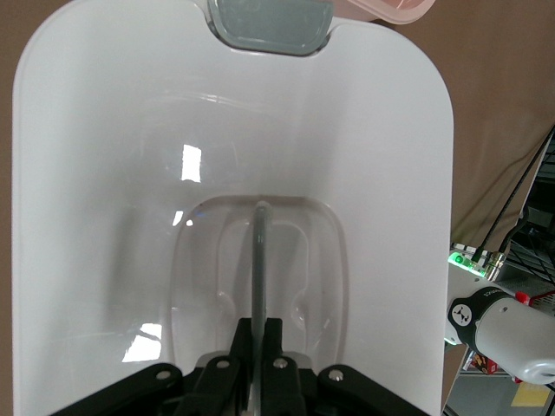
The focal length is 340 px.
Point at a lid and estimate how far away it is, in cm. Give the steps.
Position in the image: (105, 173)
Edges: (13, 208), (450, 208)
Span in the image = 450 - 13 = 437 px
True span ~ 22.8 cm
Distance from the camera = focal length * true span / span in the image = 340 * 22.8 / 437 = 17.7 cm
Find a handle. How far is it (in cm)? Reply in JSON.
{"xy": [261, 251], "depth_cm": 17.0}
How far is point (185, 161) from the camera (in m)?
0.186
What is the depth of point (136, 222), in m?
0.185
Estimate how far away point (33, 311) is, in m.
0.161
